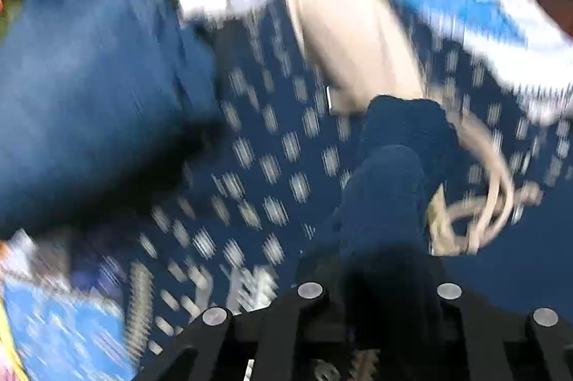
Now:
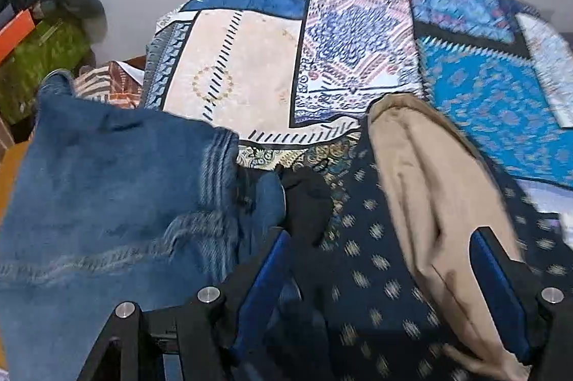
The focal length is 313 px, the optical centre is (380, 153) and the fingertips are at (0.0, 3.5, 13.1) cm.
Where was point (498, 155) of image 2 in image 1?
[406, 6]
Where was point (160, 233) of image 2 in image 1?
[105, 38]
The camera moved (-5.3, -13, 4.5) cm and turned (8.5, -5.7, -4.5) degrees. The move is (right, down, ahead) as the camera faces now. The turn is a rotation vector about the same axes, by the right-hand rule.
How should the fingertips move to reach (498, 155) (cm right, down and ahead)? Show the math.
Same point in image 1: (406, 6)
Lens distortion: too large to triangulate
Depth by eye ≈ 33.4 cm
Right of the camera ≈ 13.3 cm
Down from the camera ≈ 0.3 cm
From the fingertips = (right, down, depth) − fingertips = (13.3, 0.3, 33.4) − (0.0, 3.5, 13.1) = (13.3, -3.2, 20.3) cm
If I closed now, would that point be between the fingertips? no
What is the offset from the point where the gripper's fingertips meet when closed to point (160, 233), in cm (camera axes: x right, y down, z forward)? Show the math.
Same point in image 1: (105, 38)
Lens distortion: too large to triangulate
Depth by eye ≈ 13.6 cm
Right of the camera ≈ -12.1 cm
Down from the camera ≈ 4.4 cm
From the fingertips = (right, down, depth) − fingertips = (-12.1, 4.4, 13.6) − (0.0, 3.5, 13.1) = (-12.1, 0.9, 0.5) cm
If I closed now, would that point be between the fingertips? no
